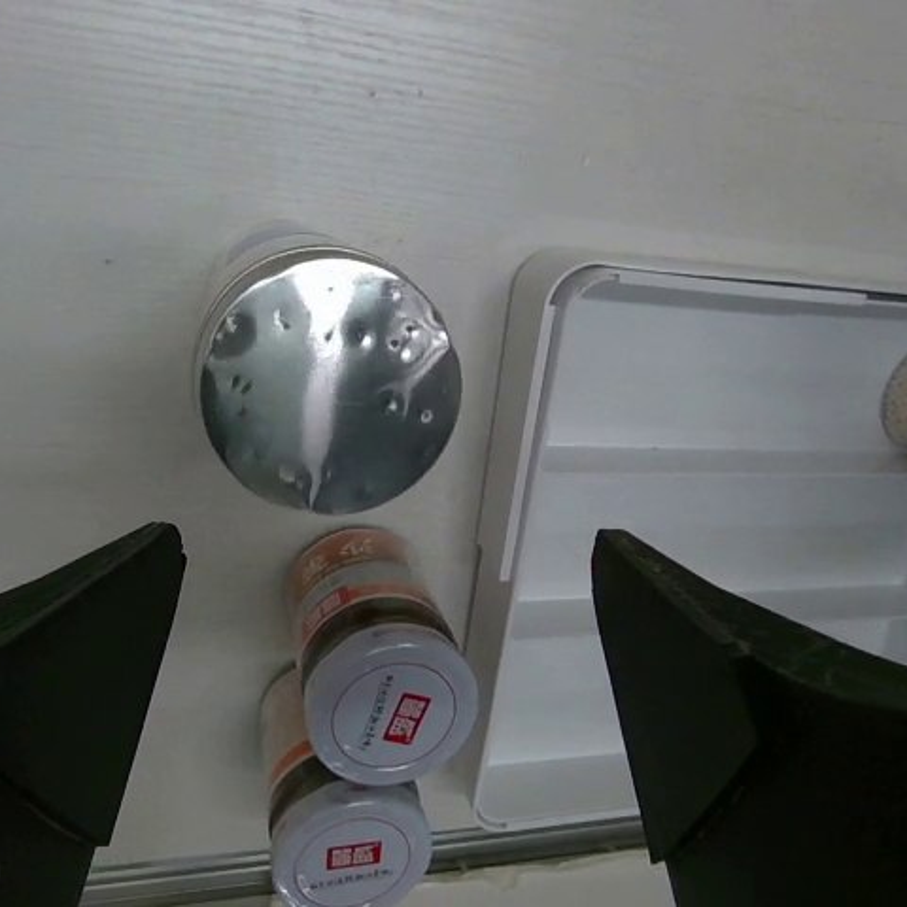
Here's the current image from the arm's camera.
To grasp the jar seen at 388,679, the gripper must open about 5.6 cm.
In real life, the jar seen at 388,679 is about 10.5 cm long.
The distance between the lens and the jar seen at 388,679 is 25.2 cm.
